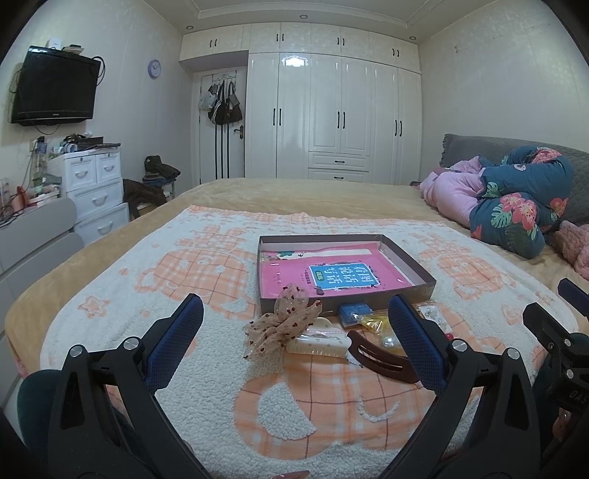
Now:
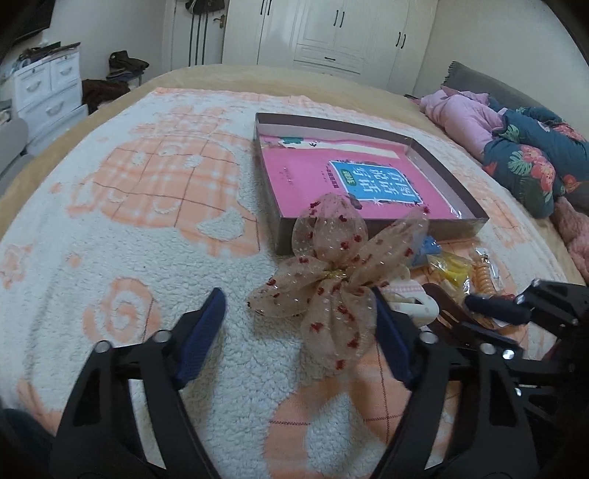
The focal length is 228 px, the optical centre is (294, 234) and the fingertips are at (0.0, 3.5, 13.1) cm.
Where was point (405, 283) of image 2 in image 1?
[328, 329]
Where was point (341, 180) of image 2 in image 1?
[313, 278]
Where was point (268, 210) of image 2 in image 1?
[260, 298]
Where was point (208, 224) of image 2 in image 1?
[227, 304]
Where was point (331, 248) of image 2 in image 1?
[283, 312]
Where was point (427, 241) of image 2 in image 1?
[361, 307]
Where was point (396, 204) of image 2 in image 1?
[353, 288]
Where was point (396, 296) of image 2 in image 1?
[320, 335]
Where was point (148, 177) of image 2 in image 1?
[191, 276]
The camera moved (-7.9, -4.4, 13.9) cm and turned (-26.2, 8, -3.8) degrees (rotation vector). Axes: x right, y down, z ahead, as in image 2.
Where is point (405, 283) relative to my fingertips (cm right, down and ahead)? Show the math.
Same point in image 1: (328, 329)
Lens distortion: too large to triangulate
Depth ≈ 14.5 cm
Right of the camera ≈ 7.9 cm
Down from the camera ≈ 3.4 cm
Offset = (right, down, depth) − fingertips = (7.9, 3.4, 14.5) − (0.0, 3.5, 13.1) = (7.9, -0.1, 1.4) cm
Would the fingertips close on that exact spot? no
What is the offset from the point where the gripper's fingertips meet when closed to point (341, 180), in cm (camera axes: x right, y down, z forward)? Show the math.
Same point in image 1: (313, 278)
Lens distortion: small
Corrected for the turn = (313, 278) rotated by (26.2, -8, 3.8) degrees = (281, 172)
Parallax in x = 281 − 341 = -60 px
Pixels from centre = 281 − 294 = -13 px
Depth = (focal length × move right − pixels from centre × move ahead) / parallax = (228 × (-7.9) − (-13) × 13.9) / (-60) = (-1801.2 − (-180.7)) / (-60) = -1620.5 / (-60) = 27.0 cm
Right of the camera ≈ 5.8 cm
Down from the camera ≈ -6.7 cm
Offset = (right, down, depth) − fingertips = (5.8, -6.7, 27.0) − (0.0, 3.5, 13.1) = (5.8, -10.2, 13.9) cm
Would the fingertips close on that exact spot? no
